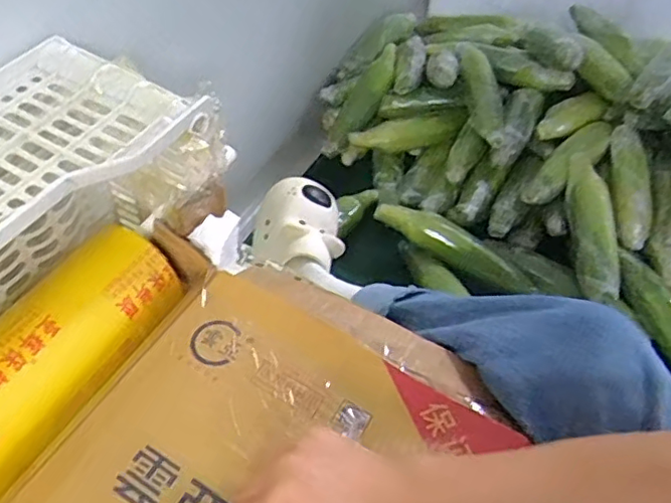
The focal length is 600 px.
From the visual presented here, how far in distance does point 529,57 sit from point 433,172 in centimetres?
25.8

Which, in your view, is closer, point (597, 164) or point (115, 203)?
point (115, 203)

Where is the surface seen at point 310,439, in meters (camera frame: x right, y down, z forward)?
(-0.016, 0.121, 0.387)

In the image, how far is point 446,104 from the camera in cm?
111.3

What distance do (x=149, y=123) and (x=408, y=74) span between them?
70.7 cm

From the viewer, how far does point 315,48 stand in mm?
1866

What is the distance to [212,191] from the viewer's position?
0.555 meters

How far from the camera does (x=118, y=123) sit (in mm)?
464

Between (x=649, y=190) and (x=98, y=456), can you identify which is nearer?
(x=98, y=456)

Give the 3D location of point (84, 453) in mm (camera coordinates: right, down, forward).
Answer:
(-184, 148, 432)

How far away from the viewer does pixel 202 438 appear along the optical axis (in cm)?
45.0

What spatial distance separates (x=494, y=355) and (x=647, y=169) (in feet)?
1.770

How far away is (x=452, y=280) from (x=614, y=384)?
1.466 feet

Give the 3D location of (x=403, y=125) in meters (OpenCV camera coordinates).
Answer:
(0.118, -0.219, 1.054)

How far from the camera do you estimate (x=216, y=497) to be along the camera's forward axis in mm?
427

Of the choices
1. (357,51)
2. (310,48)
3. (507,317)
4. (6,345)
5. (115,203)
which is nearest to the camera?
(6,345)

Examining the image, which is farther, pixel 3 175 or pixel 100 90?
pixel 100 90

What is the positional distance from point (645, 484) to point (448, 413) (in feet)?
0.522

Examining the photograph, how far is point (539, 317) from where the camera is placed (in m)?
0.517

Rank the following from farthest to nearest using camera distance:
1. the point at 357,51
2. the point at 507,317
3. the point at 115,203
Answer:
the point at 357,51
the point at 115,203
the point at 507,317

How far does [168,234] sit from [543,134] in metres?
0.697

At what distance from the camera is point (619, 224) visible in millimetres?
910

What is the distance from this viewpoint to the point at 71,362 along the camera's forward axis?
0.494 meters
